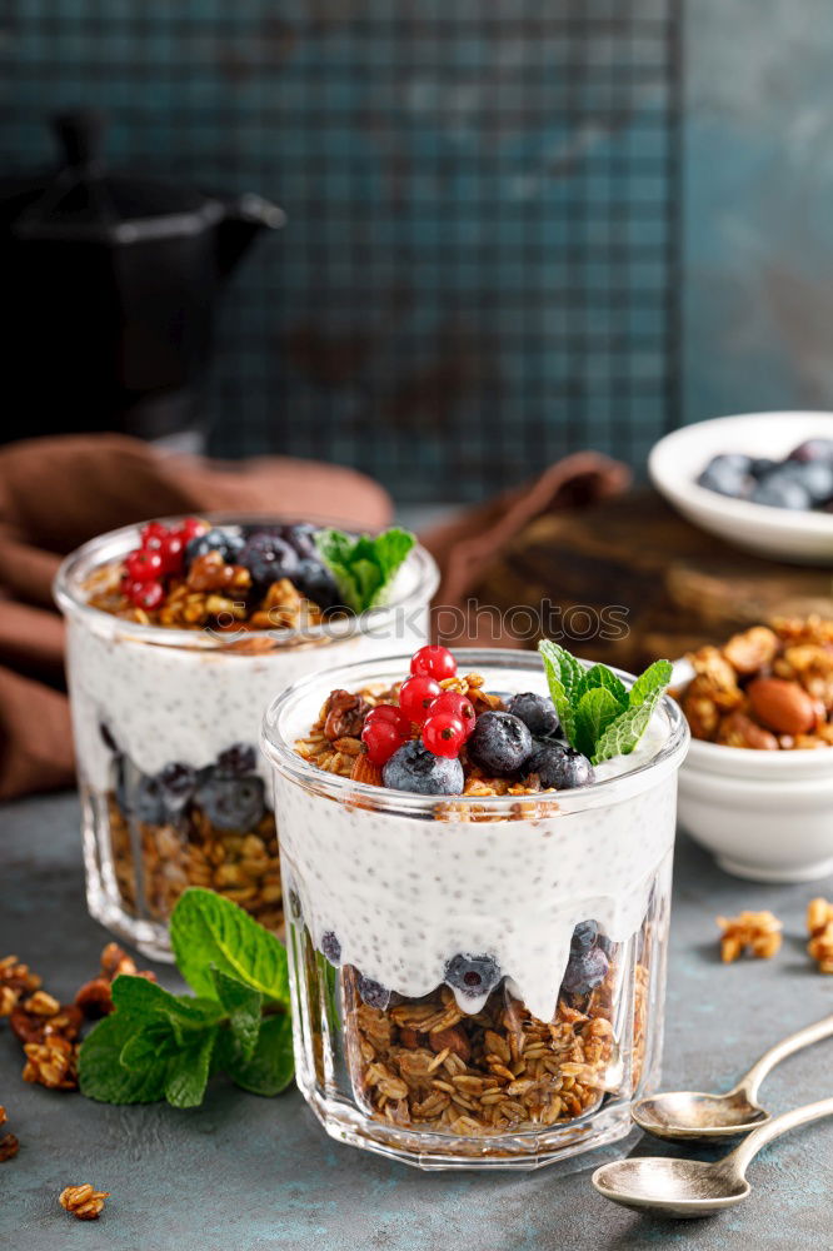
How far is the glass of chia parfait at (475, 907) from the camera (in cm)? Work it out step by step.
Opposite edges: (406, 656), (406, 1164)
True size ~ 10.3 cm
Apparent size = 1164 - 656 = 508 px
Focal length ~ 3110 px
Depth = focal length * true size / apparent size = 3110 * 10.3 / 508 = 63.1 cm
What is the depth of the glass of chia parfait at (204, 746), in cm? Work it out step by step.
Opposite edges: (141, 527), (141, 955)
True size ~ 9.9 cm
Apparent size = 955 - 527 = 428 px
Depth = focal length * true size / apparent size = 3110 * 9.9 / 428 = 71.9 cm
